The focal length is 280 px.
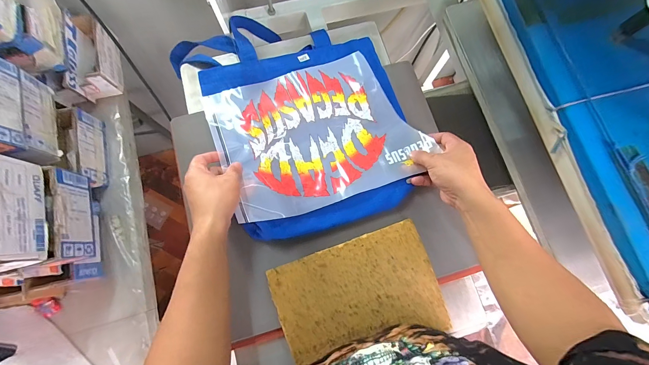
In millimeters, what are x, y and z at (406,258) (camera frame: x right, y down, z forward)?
(129, 119, 437)

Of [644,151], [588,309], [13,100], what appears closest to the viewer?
[588,309]

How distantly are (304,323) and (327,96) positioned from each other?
0.377m

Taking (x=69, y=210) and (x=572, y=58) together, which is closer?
(x=572, y=58)

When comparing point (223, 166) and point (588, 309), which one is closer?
point (588, 309)

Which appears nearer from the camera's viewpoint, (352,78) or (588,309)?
(588,309)

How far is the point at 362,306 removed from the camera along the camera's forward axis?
1.393 ft

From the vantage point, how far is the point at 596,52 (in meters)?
0.396

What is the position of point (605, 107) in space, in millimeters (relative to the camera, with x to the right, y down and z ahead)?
(380, -101, 375)

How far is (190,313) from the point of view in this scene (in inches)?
12.18

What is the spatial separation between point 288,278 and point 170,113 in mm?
684

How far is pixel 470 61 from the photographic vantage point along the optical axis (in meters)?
0.544

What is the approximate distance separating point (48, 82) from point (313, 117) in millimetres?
569

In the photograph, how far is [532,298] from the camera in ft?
1.049

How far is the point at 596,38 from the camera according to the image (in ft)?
1.301

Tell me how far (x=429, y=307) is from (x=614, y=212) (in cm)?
27.0

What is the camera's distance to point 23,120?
0.460 metres

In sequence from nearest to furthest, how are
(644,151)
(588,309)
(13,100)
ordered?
(588,309) < (644,151) < (13,100)

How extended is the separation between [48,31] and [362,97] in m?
0.610

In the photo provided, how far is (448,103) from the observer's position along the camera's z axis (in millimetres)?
611

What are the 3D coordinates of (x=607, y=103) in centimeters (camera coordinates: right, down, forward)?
(38.4, -10.7, 37.6)

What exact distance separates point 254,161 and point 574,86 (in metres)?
0.481

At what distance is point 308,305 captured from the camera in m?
0.420
